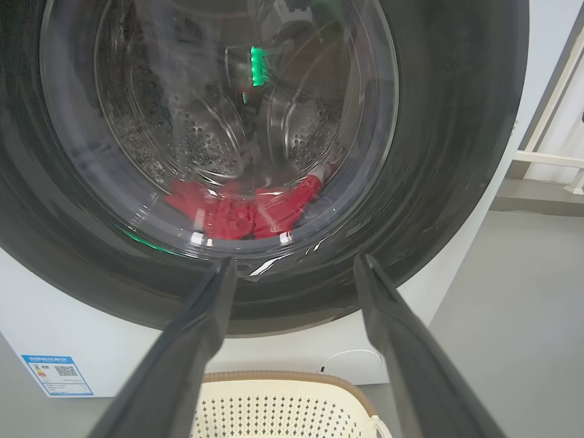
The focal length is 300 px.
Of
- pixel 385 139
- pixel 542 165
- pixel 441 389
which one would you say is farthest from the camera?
pixel 542 165

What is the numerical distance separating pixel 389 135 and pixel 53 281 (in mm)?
361

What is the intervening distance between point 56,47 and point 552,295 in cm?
119.1

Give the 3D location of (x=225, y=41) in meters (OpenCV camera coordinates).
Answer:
(-0.063, -0.170, 0.292)

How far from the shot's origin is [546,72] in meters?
0.266

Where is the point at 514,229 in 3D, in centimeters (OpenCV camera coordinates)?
(91.9, 4.1, 116.6)

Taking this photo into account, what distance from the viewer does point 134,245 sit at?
31.4 cm

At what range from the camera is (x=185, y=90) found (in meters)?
0.329

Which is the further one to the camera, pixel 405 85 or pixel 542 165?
pixel 542 165

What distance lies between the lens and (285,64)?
304 mm

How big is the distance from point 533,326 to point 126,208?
0.938 m

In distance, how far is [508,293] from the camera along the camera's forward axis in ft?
2.675

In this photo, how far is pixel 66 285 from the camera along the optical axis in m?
0.298

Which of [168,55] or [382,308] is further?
[168,55]

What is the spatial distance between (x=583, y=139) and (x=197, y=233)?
1.878m

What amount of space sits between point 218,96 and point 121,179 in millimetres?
138

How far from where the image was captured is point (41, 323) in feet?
1.199

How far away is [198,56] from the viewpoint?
0.304m

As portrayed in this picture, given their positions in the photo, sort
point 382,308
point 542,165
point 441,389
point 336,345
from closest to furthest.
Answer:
1. point 441,389
2. point 382,308
3. point 336,345
4. point 542,165

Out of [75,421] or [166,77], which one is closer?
[166,77]

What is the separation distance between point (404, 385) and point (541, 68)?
34.0 cm

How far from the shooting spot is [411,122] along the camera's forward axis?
0.879 feet

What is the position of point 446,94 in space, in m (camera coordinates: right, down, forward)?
(0.129, -0.103, 0.244)
